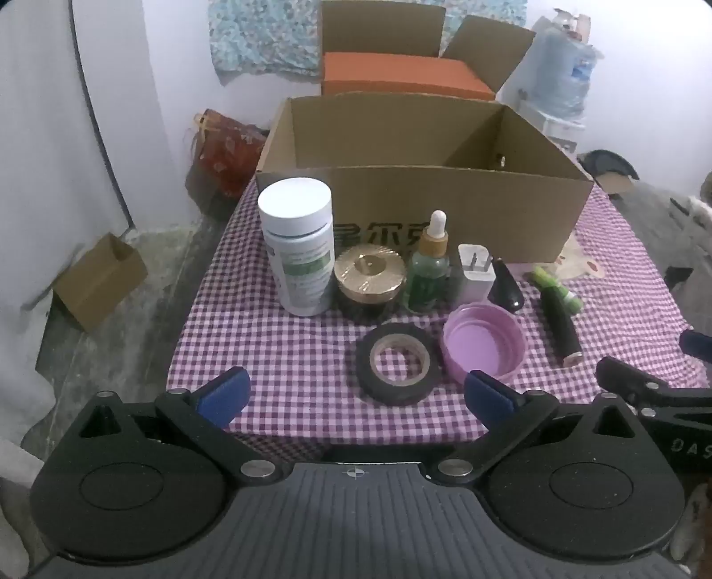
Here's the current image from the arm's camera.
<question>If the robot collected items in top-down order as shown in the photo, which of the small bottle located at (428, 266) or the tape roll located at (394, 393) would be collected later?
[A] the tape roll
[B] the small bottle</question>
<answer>A</answer>
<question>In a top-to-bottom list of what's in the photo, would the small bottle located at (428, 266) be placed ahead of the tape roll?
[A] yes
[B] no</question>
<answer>A</answer>
